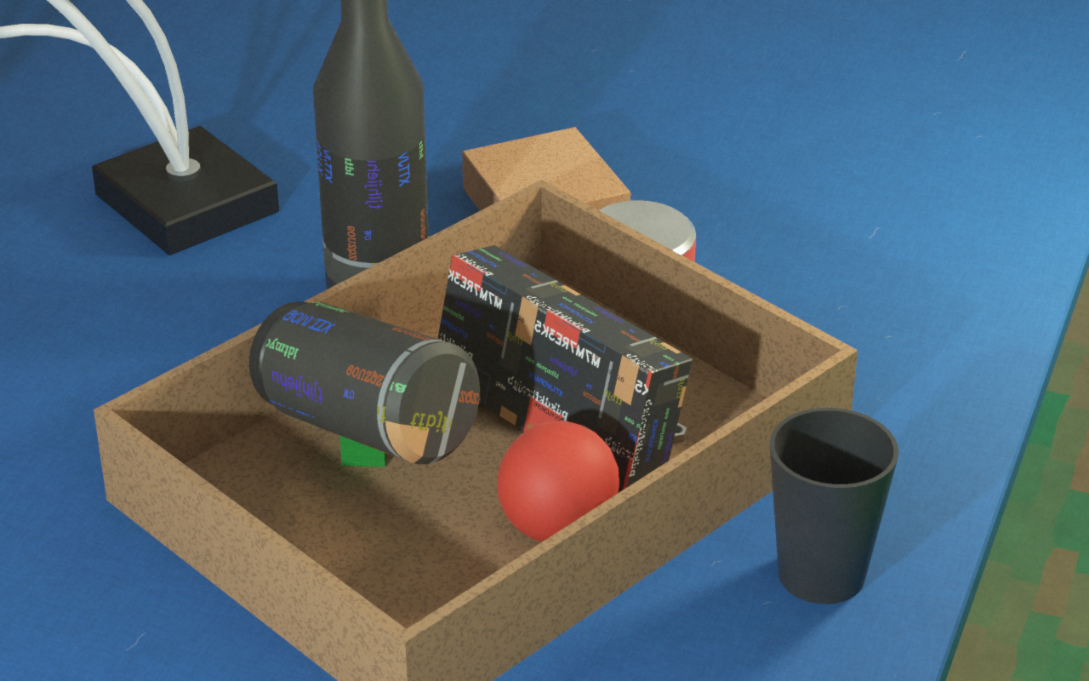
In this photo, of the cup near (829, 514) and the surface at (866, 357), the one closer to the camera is the cup near (829, 514).
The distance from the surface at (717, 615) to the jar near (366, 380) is 0.3 metres.
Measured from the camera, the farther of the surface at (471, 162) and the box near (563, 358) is the surface at (471, 162).
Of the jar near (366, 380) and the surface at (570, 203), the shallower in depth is the jar near (366, 380).
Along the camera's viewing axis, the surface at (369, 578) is 1.4 metres out.
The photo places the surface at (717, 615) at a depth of 1.4 metres.
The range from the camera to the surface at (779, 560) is 1.4 metres.
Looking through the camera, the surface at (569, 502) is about 1.4 metres away.
